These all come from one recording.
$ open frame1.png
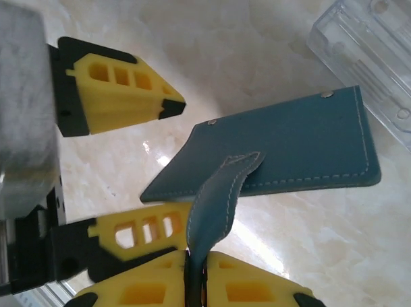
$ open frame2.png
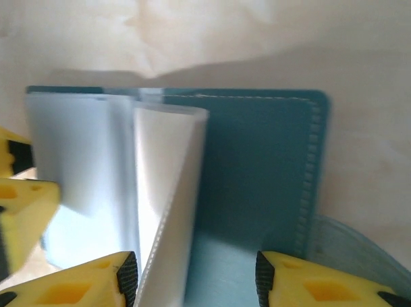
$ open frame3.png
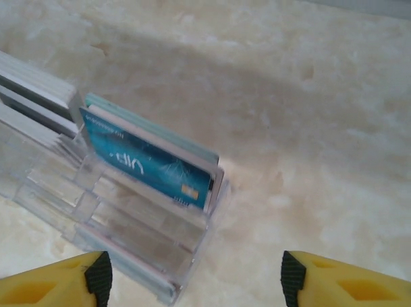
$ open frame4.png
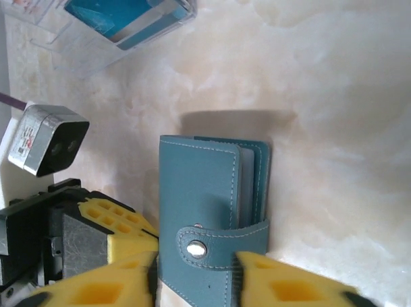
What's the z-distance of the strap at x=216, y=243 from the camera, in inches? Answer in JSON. {"result_in": 4.9}
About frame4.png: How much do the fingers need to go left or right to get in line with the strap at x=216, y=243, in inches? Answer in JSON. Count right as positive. {"right_in": 0.4}
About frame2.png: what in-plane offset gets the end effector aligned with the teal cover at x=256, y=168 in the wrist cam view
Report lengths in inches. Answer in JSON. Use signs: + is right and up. {"right_in": 0.8, "up_in": 1.2}
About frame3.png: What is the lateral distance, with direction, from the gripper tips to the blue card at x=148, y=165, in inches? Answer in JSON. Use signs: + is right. {"right_in": -1.1}
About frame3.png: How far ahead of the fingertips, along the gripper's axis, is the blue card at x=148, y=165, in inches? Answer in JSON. {"result_in": 2.8}
